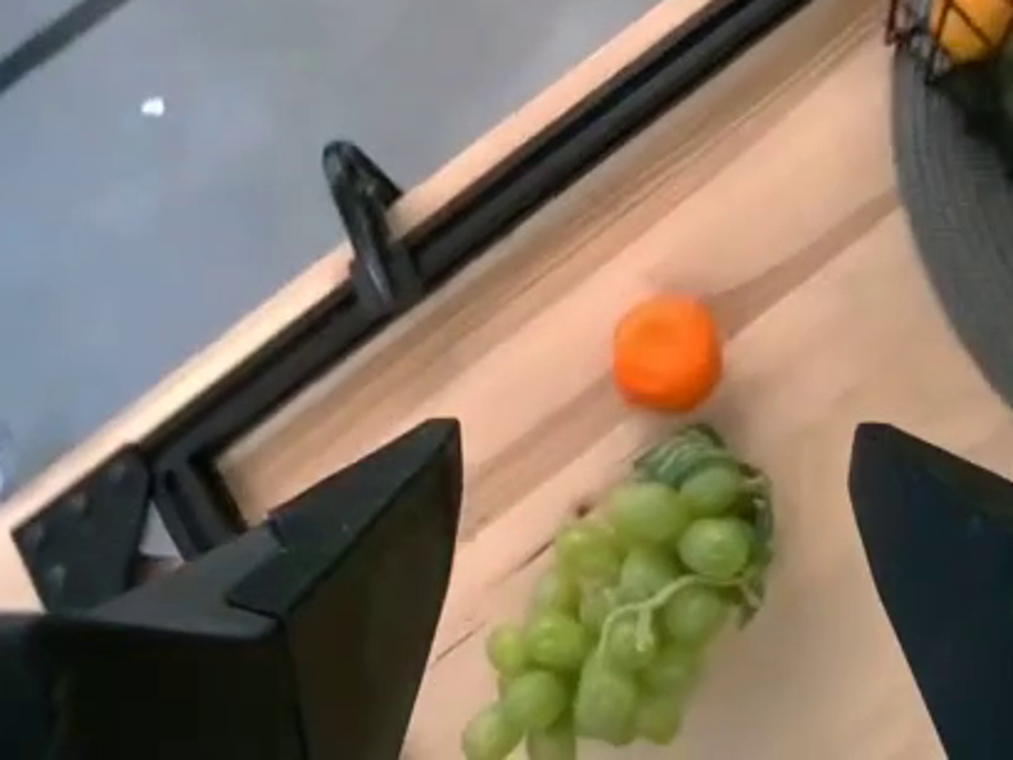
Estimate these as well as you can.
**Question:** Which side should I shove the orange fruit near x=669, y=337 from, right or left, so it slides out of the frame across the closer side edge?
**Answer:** left

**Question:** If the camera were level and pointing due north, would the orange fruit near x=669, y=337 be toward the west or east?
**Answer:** east

